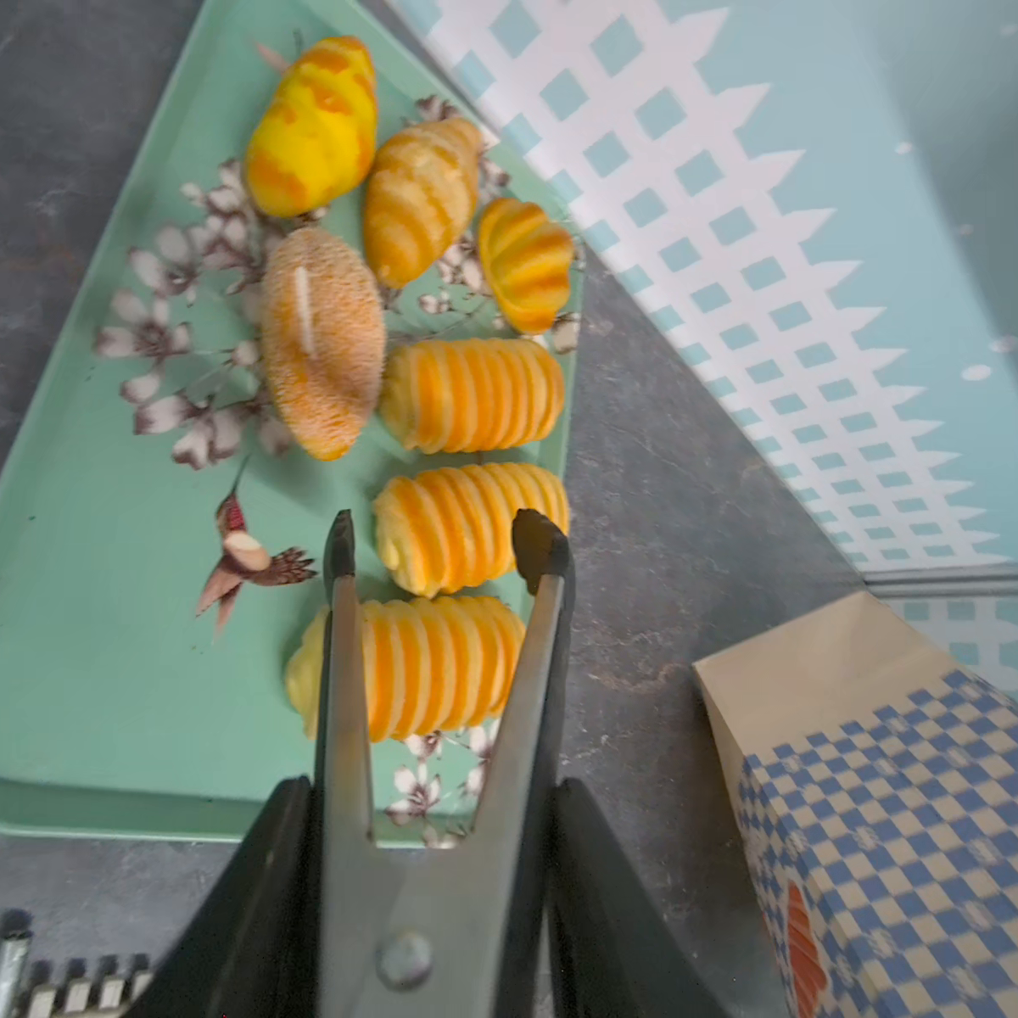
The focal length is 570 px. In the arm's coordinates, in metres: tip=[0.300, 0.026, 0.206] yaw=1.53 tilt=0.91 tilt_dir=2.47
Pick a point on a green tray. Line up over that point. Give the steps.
Green tray: at (91, 723)
Going straight down, the gripper lands at: (422, 821)
Error right in the image ≈ -0.018 m
Error up in the image ≈ -0.006 m (measured in the arm's xy plane; from this camera angle, the point appears above the landing spot)
Image right, in the arm's axes = (cos(yaw), sin(yaw)) = (cos(1.53), sin(1.53)) = (0.041, 0.999)
Image up, in the arm's axes = (-sin(yaw), cos(yaw)) = (-0.999, 0.041)
Move = error right * image right + error up * image up = -0.018 * (0.041, 0.999) + (-0.006) * (-0.999, 0.041) = (0.005, -0.018) m
Target = tip + move = (0.300, 0.026) + (0.005, -0.018) = (0.305, 0.008) m
Distance to move = sqrt(0.005^2 + (-0.018)^2) = 0.019 m
Lined up before moving (within 0.02 m)? 0.019 < 0.02, so yes
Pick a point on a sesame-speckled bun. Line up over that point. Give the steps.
Sesame-speckled bun: at (323, 337)
Going straight down, the gripper lands at: (422, 821)
Error right in the image ≈ 0.054 m (measured in the arm's xy plane; from this camera angle, the point appears left of the landing spot)
Error up in the image ≈ 0.156 m
Image right, in the arm's axes = (cos(yaw), sin(yaw)) = (cos(1.53), sin(1.53)) = (0.041, 0.999)
Image up, in the arm's axes = (-sin(yaw), cos(yaw)) = (-0.999, 0.041)
Move = error right * image right + error up * image up = 0.054 * (0.041, 0.999) + 0.156 * (-0.999, 0.041) = (-0.154, 0.060) m
Target = tip + move = (0.300, 0.026) + (-0.154, 0.060) = (0.146, 0.086) m
Distance to move = sqrt((-0.154)^2 + 0.060^2) = 0.165 m
Lined up before moving (within 0.02 m)? 0.165 >= 0.02, so no
